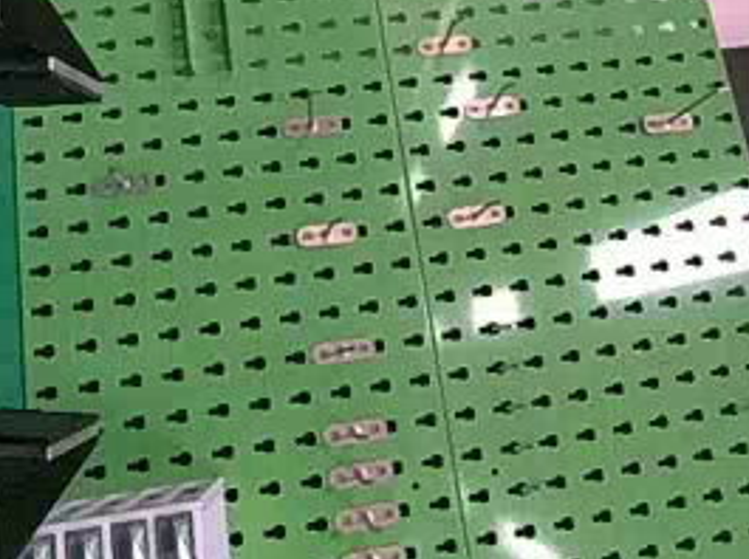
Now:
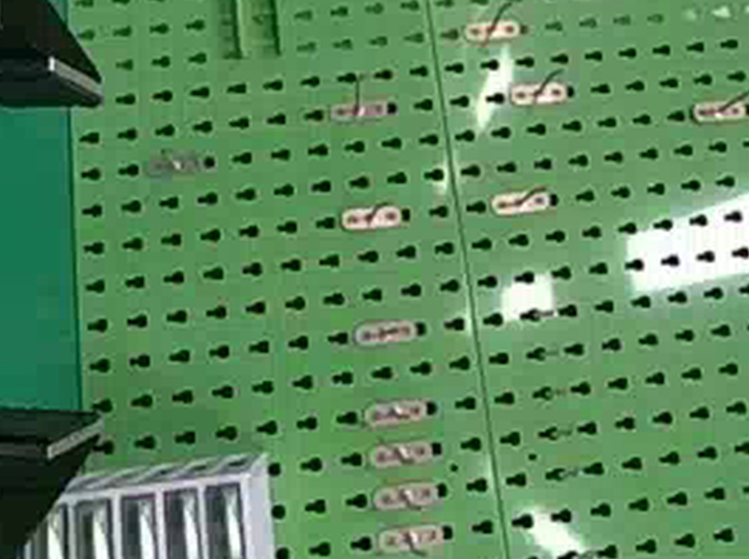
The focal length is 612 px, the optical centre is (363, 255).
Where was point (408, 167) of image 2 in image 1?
[363, 183]
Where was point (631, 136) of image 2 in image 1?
[584, 148]
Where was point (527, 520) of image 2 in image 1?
[490, 537]
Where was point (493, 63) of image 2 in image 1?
[446, 77]
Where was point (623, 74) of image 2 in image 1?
[574, 87]
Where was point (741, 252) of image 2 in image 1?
[694, 261]
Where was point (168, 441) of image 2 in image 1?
[119, 470]
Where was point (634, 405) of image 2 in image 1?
[594, 416]
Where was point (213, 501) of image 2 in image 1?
[164, 532]
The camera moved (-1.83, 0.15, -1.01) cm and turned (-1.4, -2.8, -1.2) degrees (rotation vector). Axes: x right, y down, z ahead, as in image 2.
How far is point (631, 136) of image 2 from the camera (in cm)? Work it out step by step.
Same point in image 1: (584, 148)
Lens distortion: small
Corrected for the turn = (584, 148) rotated by (1.4, 2.8, 1.2) degrees = (622, 135)
Parallax in x = 622 - 631 = -9 px, too small to triangulate
Estimated depth ≈ 83.3 cm
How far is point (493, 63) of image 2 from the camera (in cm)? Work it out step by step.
Same point in image 1: (446, 77)
Lens distortion: small
Corrected for the turn = (446, 77) rotated by (1.4, 2.8, 1.2) degrees = (481, 61)
Parallax in x = 481 - 493 = -12 px
Pixels from centre = 481 - 363 = 118 px
Depth = (focal length × move right - pixels from centre × move ahead) / parallax = (612 × (-1.83) - 118 × (-1.01)) / (-12) = (-1119.96 - (-119.18)) / (-12) = -1000.78 / (-12) = 83.4 cm
